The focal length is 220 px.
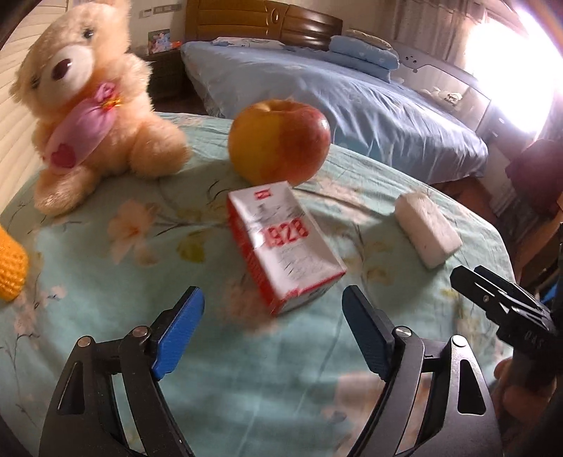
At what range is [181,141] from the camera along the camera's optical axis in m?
0.18

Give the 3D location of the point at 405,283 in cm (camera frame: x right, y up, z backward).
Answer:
(11.6, -4.5, -15.8)

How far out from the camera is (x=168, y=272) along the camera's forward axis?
0.14 meters

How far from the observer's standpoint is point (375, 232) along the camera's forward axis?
0.19 meters

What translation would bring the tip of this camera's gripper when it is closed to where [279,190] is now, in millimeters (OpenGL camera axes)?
(6, 64, -25)

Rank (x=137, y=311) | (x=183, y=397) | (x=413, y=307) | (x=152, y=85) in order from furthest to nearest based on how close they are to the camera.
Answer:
(x=152, y=85), (x=413, y=307), (x=137, y=311), (x=183, y=397)

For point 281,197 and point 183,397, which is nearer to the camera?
point 183,397

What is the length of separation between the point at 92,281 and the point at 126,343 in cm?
10.1

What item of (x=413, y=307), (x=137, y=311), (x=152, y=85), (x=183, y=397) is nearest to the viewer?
(x=183, y=397)

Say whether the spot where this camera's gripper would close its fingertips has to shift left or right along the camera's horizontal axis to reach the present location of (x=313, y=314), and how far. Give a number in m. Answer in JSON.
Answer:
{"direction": "right", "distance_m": 0.028}

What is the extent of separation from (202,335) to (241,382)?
37mm

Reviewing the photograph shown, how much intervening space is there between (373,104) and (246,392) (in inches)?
18.99

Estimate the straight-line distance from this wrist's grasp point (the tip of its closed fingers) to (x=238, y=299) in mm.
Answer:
23

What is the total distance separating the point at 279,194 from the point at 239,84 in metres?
0.39

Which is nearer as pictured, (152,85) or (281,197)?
(281,197)

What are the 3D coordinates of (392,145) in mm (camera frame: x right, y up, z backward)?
(252, 178, -377)

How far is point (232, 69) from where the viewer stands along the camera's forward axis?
0.45m

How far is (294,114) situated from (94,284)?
0.20 metres

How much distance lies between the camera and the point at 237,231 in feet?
0.49

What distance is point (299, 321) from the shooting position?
131 mm

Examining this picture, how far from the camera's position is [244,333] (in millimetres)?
121

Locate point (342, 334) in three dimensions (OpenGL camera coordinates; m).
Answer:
(0.048, -0.069, -0.128)

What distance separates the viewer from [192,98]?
1507 mm

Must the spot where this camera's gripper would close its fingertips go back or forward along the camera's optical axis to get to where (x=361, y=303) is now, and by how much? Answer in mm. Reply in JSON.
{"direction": "back", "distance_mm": 40}

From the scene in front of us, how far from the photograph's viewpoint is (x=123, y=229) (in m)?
0.15

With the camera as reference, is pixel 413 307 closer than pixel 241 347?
No

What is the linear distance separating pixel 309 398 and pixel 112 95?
253 mm
